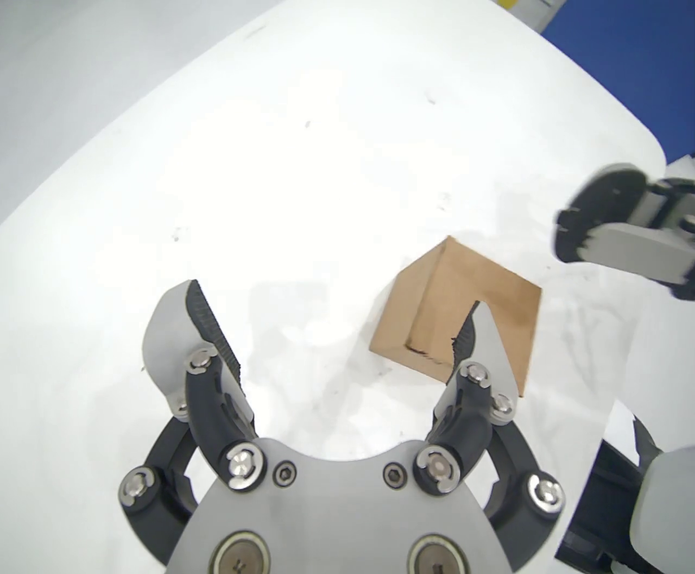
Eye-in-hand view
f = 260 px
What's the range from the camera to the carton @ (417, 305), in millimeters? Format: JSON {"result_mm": 163}
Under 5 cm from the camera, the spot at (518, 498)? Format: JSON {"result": false}
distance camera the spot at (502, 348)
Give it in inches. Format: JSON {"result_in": 3.6}
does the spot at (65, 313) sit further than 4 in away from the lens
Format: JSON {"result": true}
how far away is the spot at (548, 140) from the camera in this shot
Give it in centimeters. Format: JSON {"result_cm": 32.8}
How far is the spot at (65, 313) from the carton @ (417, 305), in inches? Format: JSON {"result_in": 10.7}
